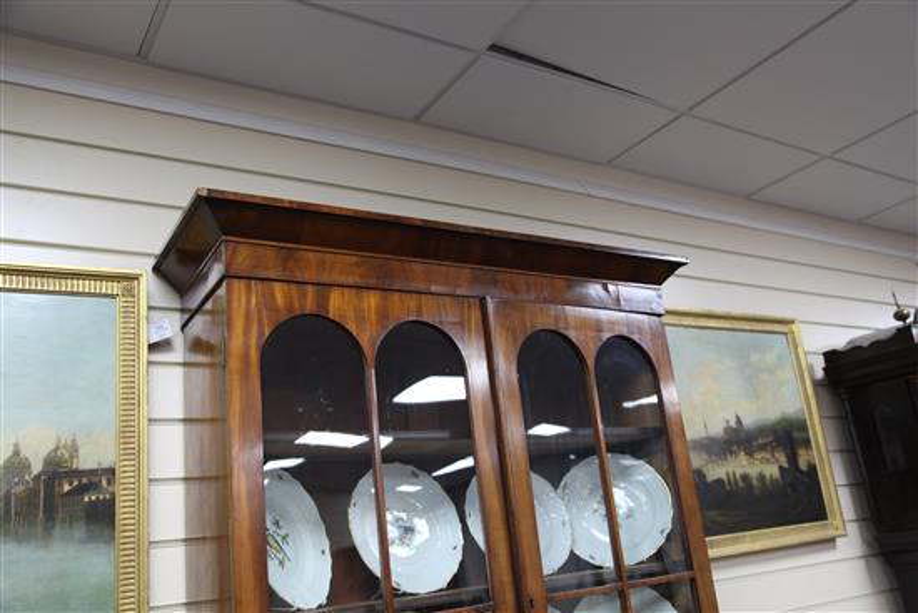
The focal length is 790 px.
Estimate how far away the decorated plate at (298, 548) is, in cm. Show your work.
Endpoints: (289, 473), (295, 609)
Real span ≈ 26.9 cm
Apparent span = √((295 - 289)² + (609 - 473)²) = 136 px
Depth = focal length × real span / apparent span = 790 × 26.9 / 136 = 156.3 cm
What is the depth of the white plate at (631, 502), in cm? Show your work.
Endpoints: (561, 498), (673, 499)
Real span ≈ 27.7 cm
Apparent span = √((673 - 561)² + (499 - 498)²) = 112 px
Depth = focal length × real span / apparent span = 790 × 27.7 / 112 = 195.4 cm
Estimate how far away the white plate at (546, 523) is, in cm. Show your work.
Endpoints: (466, 523), (570, 523)
Real span ≈ 24.6 cm
Apparent span = 570 - 466 = 104 px
Depth = focal length × real span / apparent span = 790 × 24.6 / 104 = 186.9 cm
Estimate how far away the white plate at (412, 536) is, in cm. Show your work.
Endpoints: (405, 464), (405, 593)
Real span ≈ 27.9 cm
Apparent span = 593 - 464 = 129 px
Depth = focal length × real span / apparent span = 790 × 27.9 / 129 = 170.9 cm
